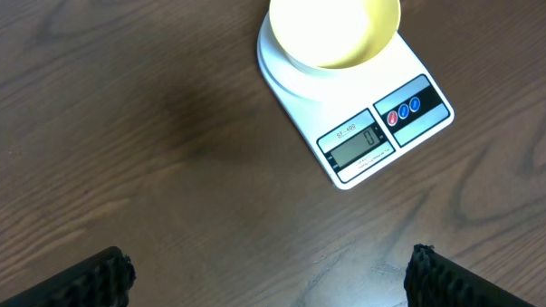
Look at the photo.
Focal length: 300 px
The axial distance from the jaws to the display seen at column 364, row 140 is 22 cm.
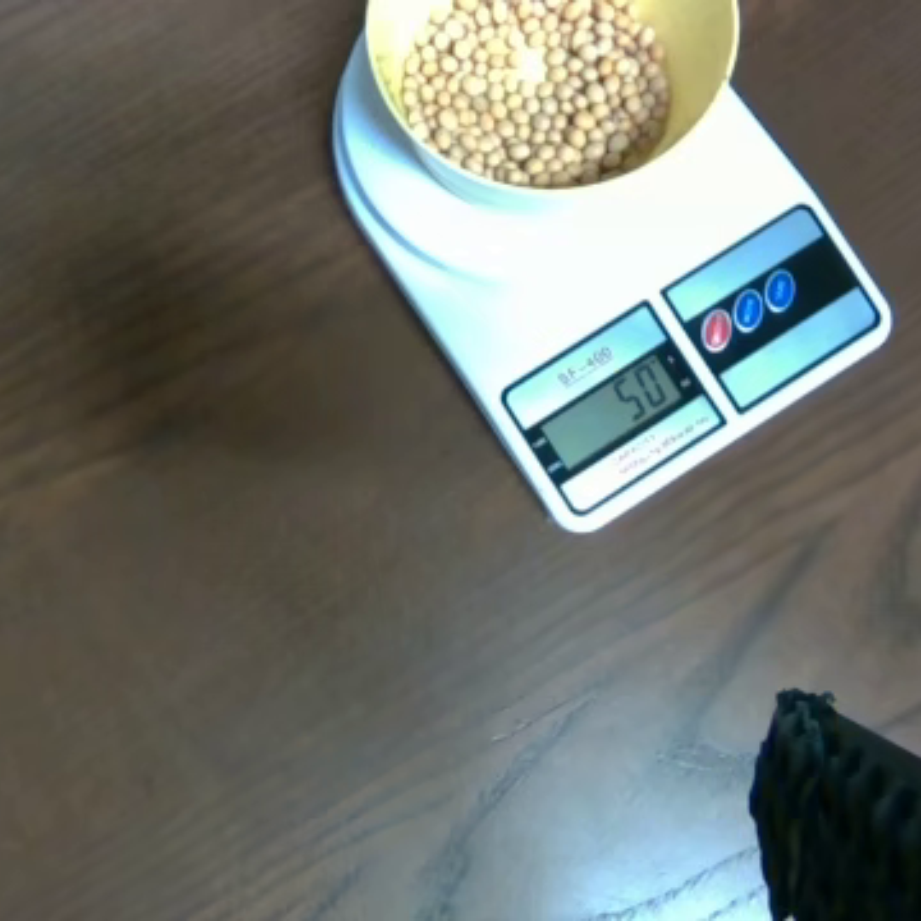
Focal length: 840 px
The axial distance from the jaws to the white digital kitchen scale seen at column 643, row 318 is 23 cm.
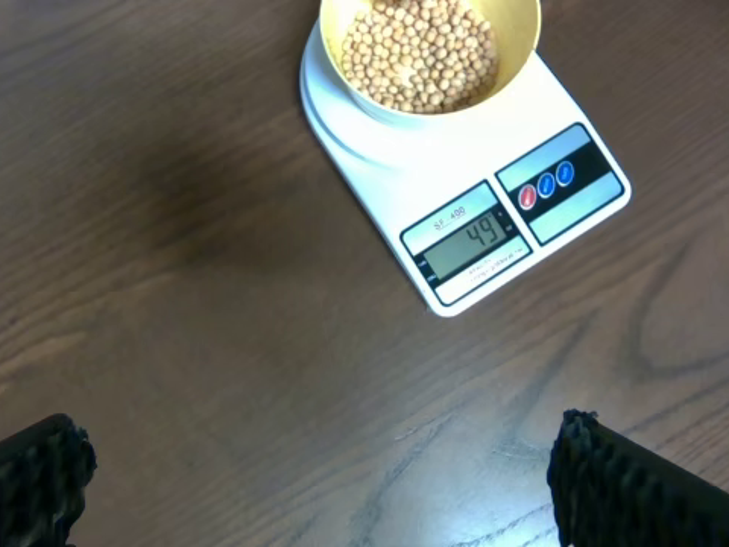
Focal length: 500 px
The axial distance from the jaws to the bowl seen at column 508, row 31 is 25 cm.
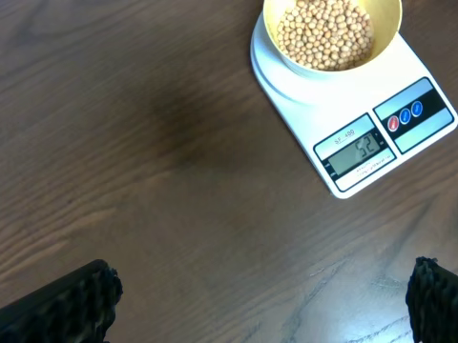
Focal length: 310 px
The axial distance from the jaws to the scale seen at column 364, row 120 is 23 cm.
